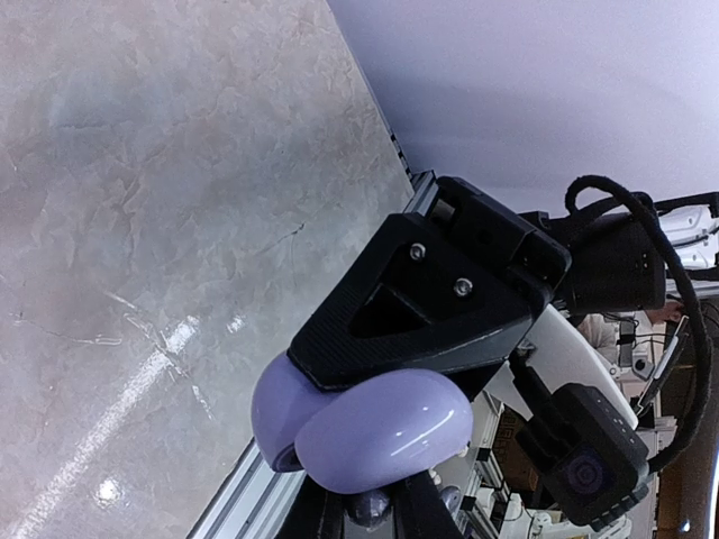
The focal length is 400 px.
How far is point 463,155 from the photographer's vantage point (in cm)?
60.7

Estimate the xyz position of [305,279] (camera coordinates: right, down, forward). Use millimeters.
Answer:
(-54, 8, 382)

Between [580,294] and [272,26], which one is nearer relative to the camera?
[580,294]

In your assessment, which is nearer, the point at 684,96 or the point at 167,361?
the point at 167,361

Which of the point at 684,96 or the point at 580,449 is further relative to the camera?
the point at 684,96

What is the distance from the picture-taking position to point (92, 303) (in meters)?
0.215

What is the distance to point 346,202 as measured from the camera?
44.9 centimetres

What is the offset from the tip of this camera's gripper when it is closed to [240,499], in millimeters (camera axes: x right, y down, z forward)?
(-103, 143, 194)

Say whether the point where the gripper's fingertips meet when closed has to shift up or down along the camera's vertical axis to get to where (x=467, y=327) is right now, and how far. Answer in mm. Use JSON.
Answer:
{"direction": "up", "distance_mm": 34}

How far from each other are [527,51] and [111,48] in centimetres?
49.9

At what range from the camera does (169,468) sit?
0.242 meters

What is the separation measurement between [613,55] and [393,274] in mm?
514

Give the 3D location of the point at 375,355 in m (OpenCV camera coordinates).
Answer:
(0.004, 0.021, 0.098)

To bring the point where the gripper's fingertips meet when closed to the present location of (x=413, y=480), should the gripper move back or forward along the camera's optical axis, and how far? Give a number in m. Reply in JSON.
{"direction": "back", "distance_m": 0.019}

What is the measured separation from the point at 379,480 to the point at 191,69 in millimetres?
335

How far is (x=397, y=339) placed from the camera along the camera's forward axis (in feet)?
0.342

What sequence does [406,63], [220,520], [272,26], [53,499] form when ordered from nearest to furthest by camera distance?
[53,499] < [220,520] < [272,26] < [406,63]

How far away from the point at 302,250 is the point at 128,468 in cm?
25.0

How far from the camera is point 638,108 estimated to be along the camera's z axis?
1.415ft

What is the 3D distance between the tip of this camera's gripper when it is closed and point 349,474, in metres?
0.027

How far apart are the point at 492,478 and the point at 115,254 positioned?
832 mm

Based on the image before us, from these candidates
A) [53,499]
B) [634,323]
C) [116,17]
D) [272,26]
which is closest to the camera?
[53,499]

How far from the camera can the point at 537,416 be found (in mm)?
129

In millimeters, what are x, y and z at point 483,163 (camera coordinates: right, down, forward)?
(197, -171, 602)

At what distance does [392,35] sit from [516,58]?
186 millimetres

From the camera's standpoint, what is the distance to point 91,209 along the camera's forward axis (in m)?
0.218

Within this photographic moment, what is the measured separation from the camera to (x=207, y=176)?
29.8cm
